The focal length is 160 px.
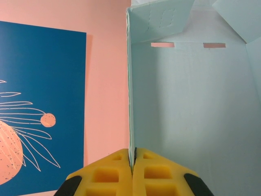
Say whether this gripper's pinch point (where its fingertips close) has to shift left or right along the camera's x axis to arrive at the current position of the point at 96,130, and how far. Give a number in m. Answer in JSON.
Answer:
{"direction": "left", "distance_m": 0.098}

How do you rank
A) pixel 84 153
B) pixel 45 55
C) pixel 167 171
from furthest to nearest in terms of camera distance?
pixel 84 153 → pixel 45 55 → pixel 167 171

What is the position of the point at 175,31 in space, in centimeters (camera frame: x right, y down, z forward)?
(3.8, -5.5, 13.4)

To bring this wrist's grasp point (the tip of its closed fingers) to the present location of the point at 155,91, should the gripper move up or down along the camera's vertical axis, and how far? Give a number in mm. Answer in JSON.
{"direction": "up", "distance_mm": 40}

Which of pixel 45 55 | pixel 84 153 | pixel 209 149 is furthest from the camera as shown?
pixel 84 153

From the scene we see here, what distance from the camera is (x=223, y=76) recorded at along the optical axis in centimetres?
13.4

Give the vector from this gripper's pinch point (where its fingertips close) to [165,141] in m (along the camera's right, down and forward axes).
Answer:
(0.025, -0.002, 0.028)

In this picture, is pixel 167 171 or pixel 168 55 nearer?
pixel 167 171

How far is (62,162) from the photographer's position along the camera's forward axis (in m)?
0.428

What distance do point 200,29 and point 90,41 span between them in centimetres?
33.8

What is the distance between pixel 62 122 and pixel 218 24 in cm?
40.0

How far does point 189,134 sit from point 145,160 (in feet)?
0.202

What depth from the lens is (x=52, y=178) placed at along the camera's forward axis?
424 mm

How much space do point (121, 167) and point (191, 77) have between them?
94mm

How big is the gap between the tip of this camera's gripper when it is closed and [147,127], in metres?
0.033

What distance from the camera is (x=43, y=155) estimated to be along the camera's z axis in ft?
1.351

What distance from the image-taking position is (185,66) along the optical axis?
134mm

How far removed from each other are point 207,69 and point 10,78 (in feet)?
1.393

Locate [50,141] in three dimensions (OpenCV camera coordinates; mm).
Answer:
(-210, 112, 413)

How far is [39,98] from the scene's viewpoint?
15.66 inches

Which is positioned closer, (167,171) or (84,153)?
(167,171)

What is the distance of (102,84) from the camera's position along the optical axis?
44.0 centimetres

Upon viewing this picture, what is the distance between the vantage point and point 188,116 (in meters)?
0.126

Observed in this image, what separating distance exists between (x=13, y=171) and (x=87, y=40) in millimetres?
379

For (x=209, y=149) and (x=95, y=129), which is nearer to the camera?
(x=209, y=149)

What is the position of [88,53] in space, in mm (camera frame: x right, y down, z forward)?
(-112, -116, 422)

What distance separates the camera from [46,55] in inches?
15.49
